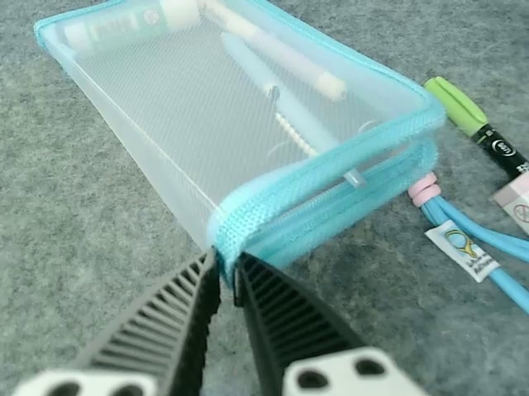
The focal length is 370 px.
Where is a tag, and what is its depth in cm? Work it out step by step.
Location: (450, 239)
Edge pixels: (452, 260), (471, 240)
Size in pixels = sqrt((471 - 452)^2 + (260 - 240)^2) = 28 px
Actual size: about 1.2 cm
Distance = focal length * actual size / size in pixels = 370 * 1.2 / 28 = 15.9 cm
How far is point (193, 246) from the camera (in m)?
0.18
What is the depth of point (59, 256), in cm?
17.7
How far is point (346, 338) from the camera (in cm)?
8.3
